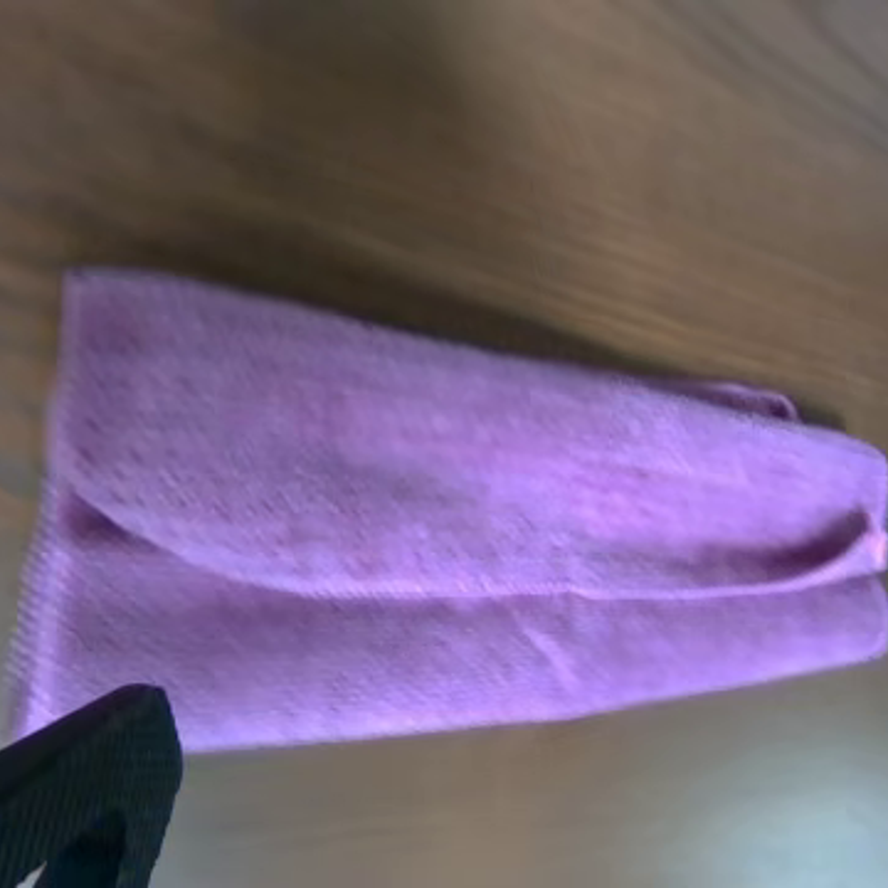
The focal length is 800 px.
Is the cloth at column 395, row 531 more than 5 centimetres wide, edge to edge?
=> Yes
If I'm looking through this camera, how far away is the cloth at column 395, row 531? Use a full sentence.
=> The cloth at column 395, row 531 lies at roughly 20.4 centimetres from the camera.
